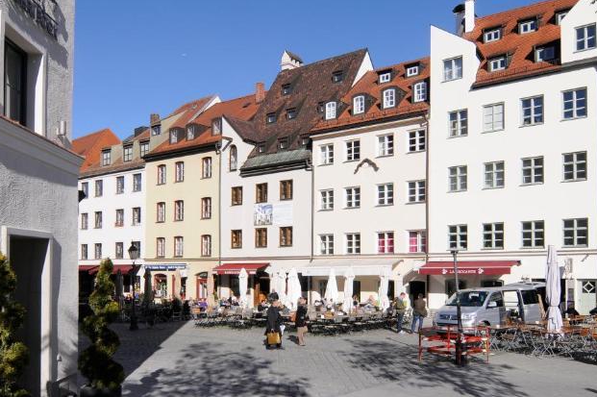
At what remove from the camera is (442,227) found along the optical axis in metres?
34.6

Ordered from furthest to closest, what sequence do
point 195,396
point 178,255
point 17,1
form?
1. point 178,255
2. point 195,396
3. point 17,1

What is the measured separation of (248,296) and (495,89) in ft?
57.8

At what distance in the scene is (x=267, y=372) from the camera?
52.9 feet

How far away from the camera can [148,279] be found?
3539 centimetres

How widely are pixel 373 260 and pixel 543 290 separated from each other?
1107 cm

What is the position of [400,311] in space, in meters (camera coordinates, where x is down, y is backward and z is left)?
(4.84, -26.85, -4.34)

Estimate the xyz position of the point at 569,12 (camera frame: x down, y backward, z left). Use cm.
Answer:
(-903, -3083, -1320)

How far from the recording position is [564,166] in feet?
100

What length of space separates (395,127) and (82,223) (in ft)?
110

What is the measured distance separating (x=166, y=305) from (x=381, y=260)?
1251 centimetres

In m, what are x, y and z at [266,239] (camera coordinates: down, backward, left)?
(2.85, -43.25, 2.19)

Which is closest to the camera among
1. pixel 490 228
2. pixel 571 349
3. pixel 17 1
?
pixel 17 1

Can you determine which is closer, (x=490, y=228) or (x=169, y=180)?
(x=490, y=228)

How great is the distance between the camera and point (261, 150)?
4546 cm

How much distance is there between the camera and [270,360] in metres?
18.3

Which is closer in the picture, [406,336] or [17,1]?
[17,1]

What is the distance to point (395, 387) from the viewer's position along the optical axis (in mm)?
13882

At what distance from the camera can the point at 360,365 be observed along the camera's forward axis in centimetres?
1707

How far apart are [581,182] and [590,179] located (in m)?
0.45

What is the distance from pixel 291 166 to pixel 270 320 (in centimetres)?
2221

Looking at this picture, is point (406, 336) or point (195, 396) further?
point (406, 336)

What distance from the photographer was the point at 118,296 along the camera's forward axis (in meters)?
42.3
